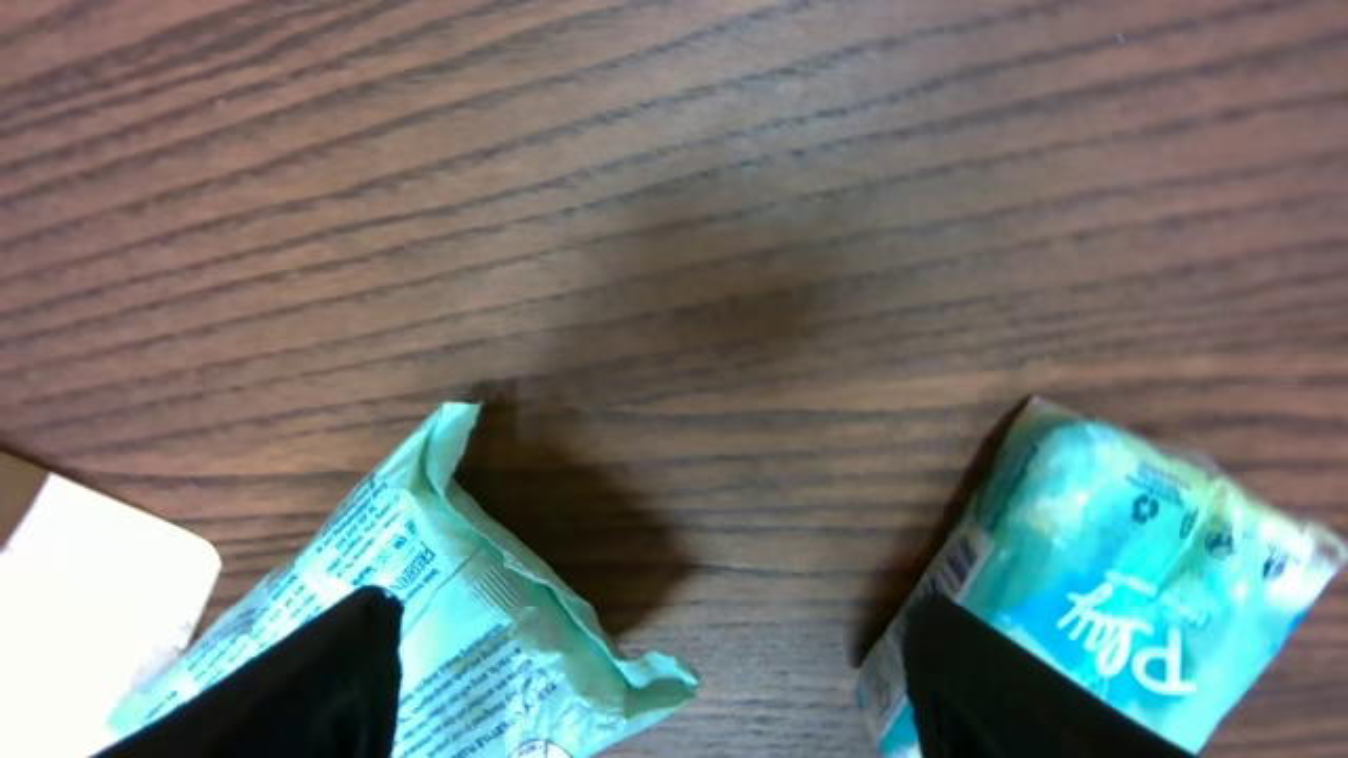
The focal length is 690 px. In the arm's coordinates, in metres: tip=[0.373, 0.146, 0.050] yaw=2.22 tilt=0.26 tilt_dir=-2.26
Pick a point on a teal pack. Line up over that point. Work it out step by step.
Teal pack: pixel (1115, 559)
Where the gripper would land: (684, 489)
Error right in the picture: about 0.077 m
Error up in the picture: about -0.001 m
Picture right, in the arm's axes = (cos(yaw), sin(yaw)) = (cos(2.22), sin(2.22)) = (-0.605, 0.797)
Picture up, in the arm's axes = (-sin(yaw), cos(yaw)) = (-0.797, -0.605)
Move = error right * picture right + error up * picture up = 0.077 * (-0.605, 0.797) + (-0.001) * (-0.797, -0.605) = (-0.046, 0.062) m
Target = tip + move = (0.373, 0.146) + (-0.046, 0.062) = (0.327, 0.208) m
Distance to move = sqrt((-0.046)^2 + 0.062^2) = 0.077 m
Already lined up (within 0.02 m)? 0.077 >= 0.02, so no
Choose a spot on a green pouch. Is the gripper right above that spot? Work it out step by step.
Green pouch: pixel (441, 611)
Where the gripper would land: (684, 489)
Error right in the picture: about -0.043 m
Error up in the picture: about -0.014 m
Picture right, in the arm's axes = (cos(yaw), sin(yaw)) = (cos(2.22), sin(2.22)) = (-0.605, 0.797)
Picture up, in the arm's axes = (-sin(yaw), cos(yaw)) = (-0.797, -0.605)
Move = error right * picture right + error up * picture up = -0.043 * (-0.605, 0.797) + (-0.014) * (-0.797, -0.605) = (0.037, -0.026) m
Target = tip + move = (0.373, 0.146) + (0.037, -0.026) = (0.410, 0.120) m
Distance to move = sqrt(0.037^2 + (-0.026)^2) = 0.045 m
Lined up (within 0.02 m)? 0.045 >= 0.02, so no
